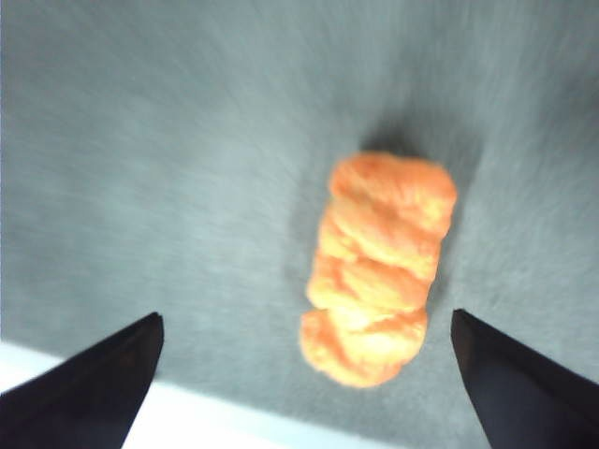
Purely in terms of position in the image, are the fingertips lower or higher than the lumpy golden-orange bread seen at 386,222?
Lower.
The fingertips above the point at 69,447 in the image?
Yep.
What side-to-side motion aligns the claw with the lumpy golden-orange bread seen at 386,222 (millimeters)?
33mm right.
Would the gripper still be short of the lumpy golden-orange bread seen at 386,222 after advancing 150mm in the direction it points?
Nope.
